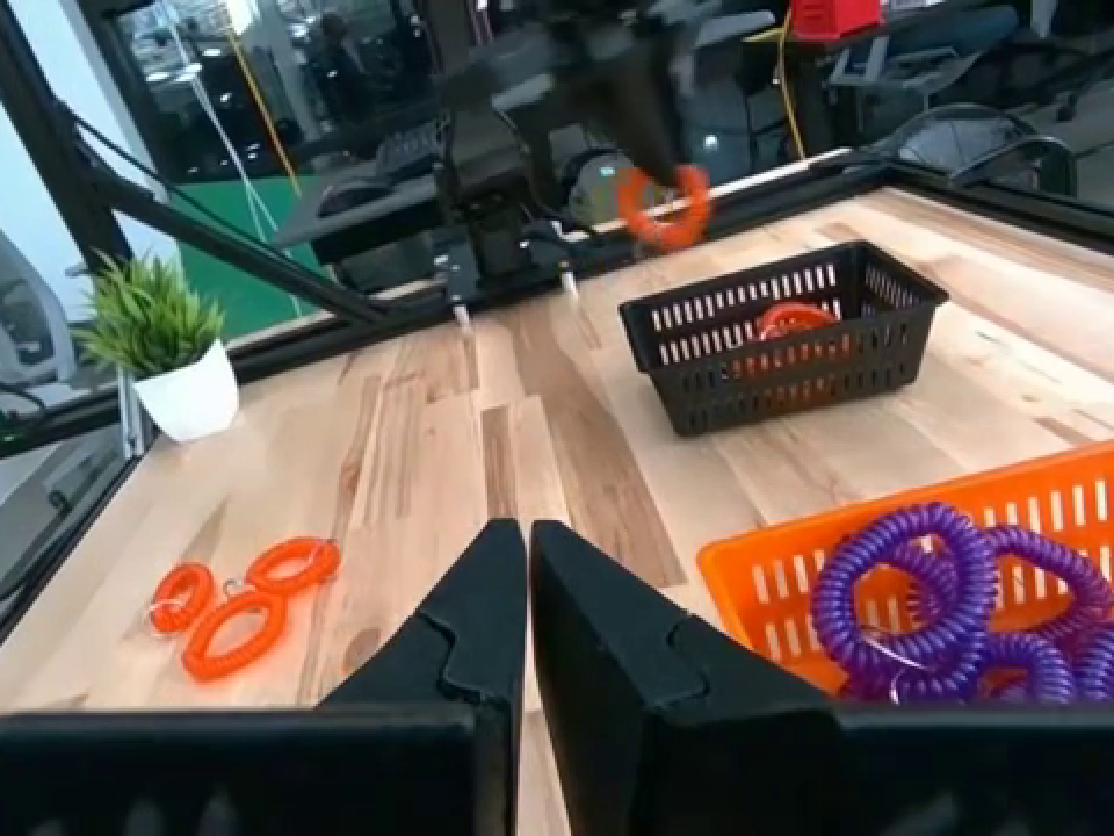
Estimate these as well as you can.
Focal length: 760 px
Prompt: Where should a robot be, left or right of the black basket at pixel (732,379), to push it away from the side edge of the picture it's nearest?
Options: left | right
Response: right

Prompt: Which side of the frame should the arm head for if it wants to avoid the black basket at pixel (732,379): left or right?
Options: left | right
Response: left

